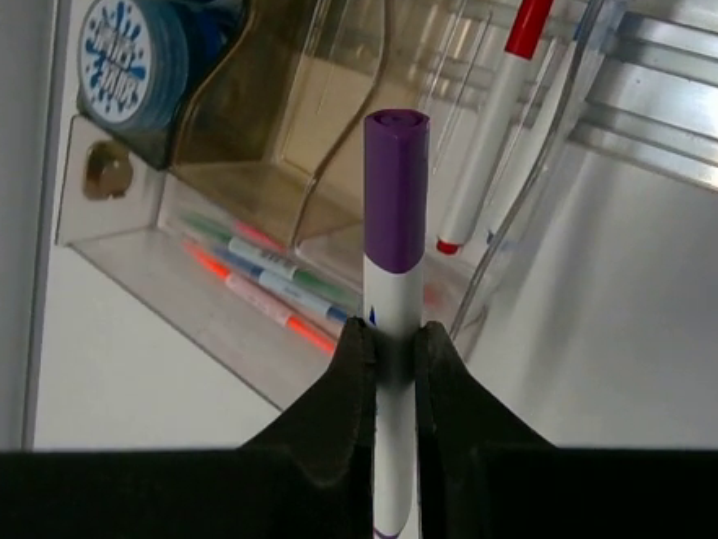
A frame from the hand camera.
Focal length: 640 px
(1) Work out how far pixel 542,393 is from the camera's viewpoint. I need it in cm.
Solution: About 29.4 cm
(2) As seen in the photo, which lies farther from the camera: pixel 179,411 or pixel 639,245?
Solution: Pixel 179,411
(3) Which one is closer to the lens, pixel 373,197 or pixel 158,80, in this image?
Solution: Pixel 373,197
(4) Work out how far pixel 158,80 is from pixel 639,245. I need it in cm.
Solution: About 22.0 cm
(5) How far does the camera sit from pixel 406,98? I need it in cm.
Solution: About 30.4 cm
(6) If I'm looking through this camera, how far away is pixel 669,18? I need it in cm.
Solution: About 24.6 cm
